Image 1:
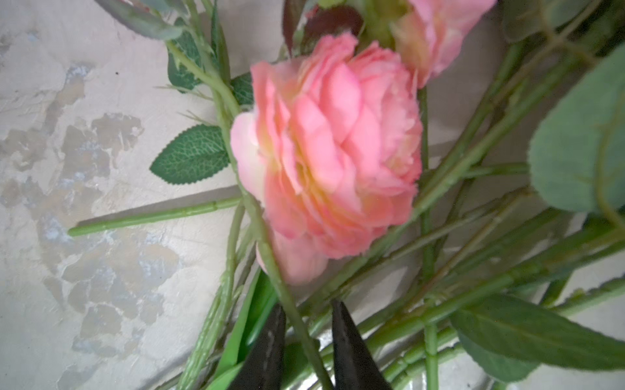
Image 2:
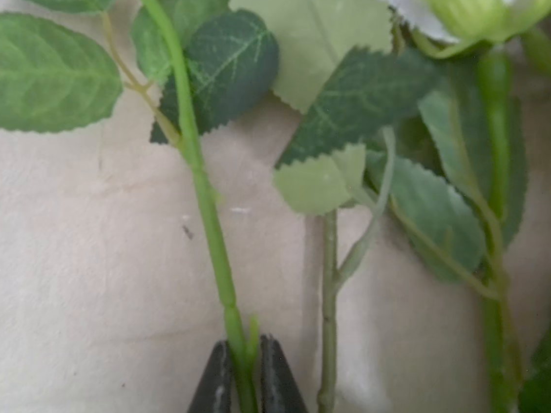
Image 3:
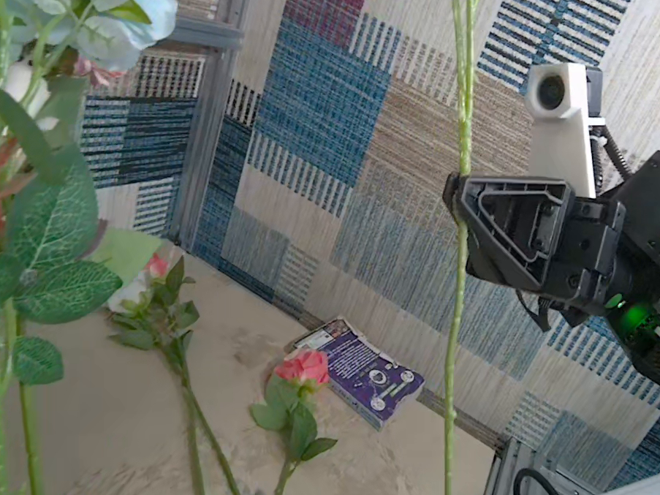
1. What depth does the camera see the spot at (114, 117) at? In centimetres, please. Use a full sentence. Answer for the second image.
The z-distance from the camera to the spot at (114, 117) is 10.5 centimetres.
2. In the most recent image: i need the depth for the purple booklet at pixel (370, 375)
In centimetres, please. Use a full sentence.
Seen from the camera, the purple booklet at pixel (370, 375) lies at a depth of 82.1 centimetres.
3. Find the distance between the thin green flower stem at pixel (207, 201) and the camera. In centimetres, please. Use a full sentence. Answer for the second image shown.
The thin green flower stem at pixel (207, 201) is at a depth of 9.8 centimetres.
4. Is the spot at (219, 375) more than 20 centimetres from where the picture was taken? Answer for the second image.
no
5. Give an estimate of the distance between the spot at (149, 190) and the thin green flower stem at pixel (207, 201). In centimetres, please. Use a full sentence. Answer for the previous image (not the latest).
The 3D distance between the spot at (149, 190) and the thin green flower stem at pixel (207, 201) comes to 2.2 centimetres.
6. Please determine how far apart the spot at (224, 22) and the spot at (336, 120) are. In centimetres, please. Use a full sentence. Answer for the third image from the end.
From the spot at (224, 22) to the spot at (336, 120) it is 12.3 centimetres.
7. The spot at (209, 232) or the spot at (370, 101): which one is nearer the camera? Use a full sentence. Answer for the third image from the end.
Between the spot at (209, 232) and the spot at (370, 101), the one more in the foreground is the spot at (370, 101).
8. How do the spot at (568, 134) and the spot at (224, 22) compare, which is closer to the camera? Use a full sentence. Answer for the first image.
When the spot at (568, 134) and the spot at (224, 22) are compared by distance to the camera, the closer is the spot at (568, 134).
